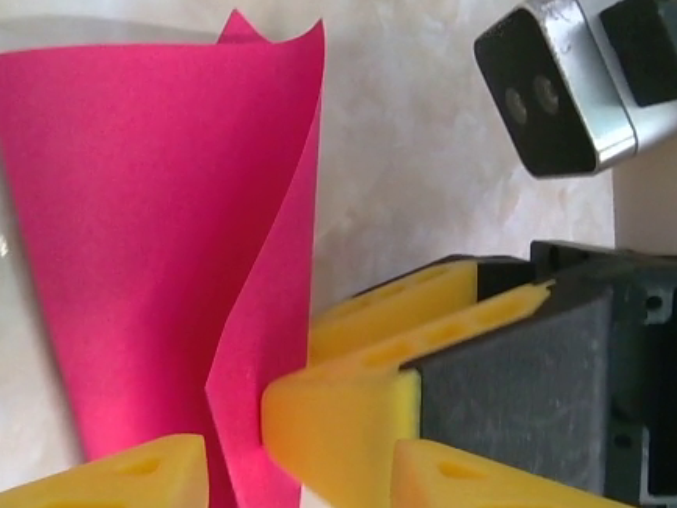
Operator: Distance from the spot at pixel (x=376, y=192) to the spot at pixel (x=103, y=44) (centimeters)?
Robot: 10.0 cm.
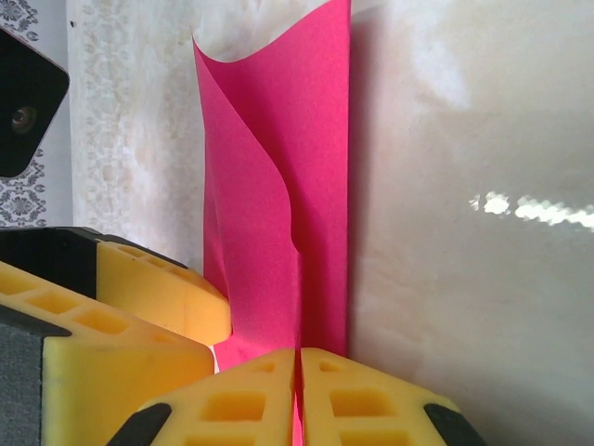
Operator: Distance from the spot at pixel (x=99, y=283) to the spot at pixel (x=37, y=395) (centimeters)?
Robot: 7.6 cm.
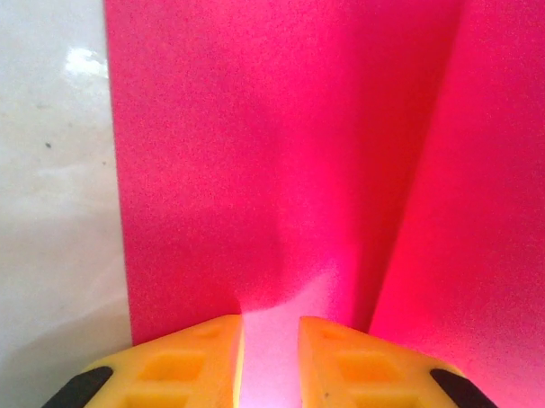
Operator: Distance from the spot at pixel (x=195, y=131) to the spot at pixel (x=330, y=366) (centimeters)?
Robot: 4.9 cm.
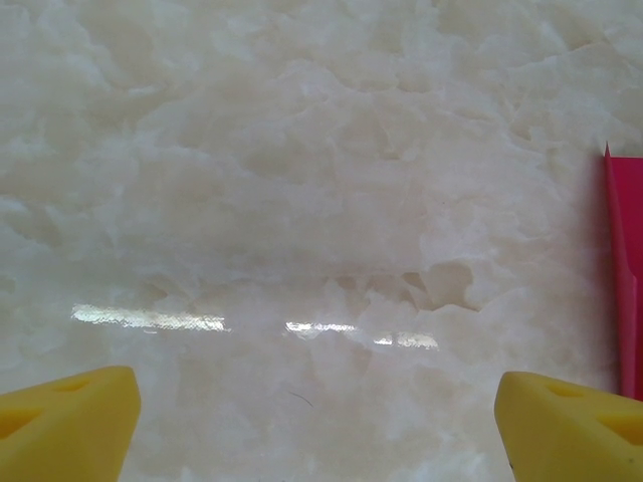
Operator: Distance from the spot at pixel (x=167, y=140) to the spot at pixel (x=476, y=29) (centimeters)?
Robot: 19.9 cm.
